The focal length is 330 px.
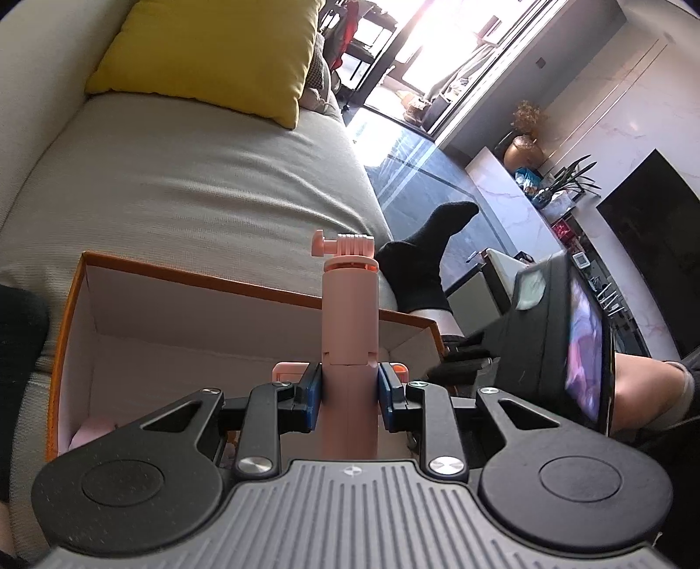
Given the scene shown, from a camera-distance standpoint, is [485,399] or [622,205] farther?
[622,205]

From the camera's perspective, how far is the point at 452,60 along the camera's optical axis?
99.96 inches

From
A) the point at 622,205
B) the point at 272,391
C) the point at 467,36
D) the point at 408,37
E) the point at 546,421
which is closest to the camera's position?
the point at 546,421

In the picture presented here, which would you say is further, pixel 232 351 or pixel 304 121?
pixel 304 121

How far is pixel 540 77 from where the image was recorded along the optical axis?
1.864m

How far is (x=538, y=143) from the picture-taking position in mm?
2074

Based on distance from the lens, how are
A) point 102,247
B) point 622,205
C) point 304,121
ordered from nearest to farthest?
point 102,247, point 304,121, point 622,205

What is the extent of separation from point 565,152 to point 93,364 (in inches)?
105.79

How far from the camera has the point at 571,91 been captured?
179.2cm

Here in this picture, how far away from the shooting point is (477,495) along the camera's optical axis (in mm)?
52

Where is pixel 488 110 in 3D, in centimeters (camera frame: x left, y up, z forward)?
(-108.3, 145.3, 216.2)

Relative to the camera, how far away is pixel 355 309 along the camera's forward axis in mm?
124

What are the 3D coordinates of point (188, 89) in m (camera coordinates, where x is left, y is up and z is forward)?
(0.303, 0.369, 0.454)

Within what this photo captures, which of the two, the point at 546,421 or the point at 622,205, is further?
the point at 622,205

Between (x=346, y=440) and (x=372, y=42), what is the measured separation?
234.9cm

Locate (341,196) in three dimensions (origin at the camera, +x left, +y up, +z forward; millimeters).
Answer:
(21, 160, 532)

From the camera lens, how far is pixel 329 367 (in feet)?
0.402

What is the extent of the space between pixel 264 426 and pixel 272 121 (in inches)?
24.58

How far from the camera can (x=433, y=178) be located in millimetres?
2078

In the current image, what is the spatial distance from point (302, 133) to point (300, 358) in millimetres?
484

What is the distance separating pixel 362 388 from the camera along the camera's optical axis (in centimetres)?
12.0

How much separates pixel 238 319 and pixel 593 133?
8.465ft

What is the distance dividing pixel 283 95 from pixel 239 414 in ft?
2.056
